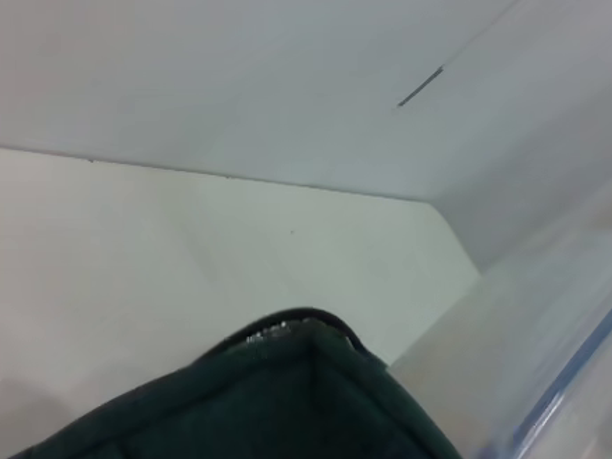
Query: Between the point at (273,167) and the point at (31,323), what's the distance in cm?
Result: 27.4
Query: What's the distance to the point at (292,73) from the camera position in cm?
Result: 53.0
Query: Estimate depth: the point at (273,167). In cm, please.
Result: 63.2
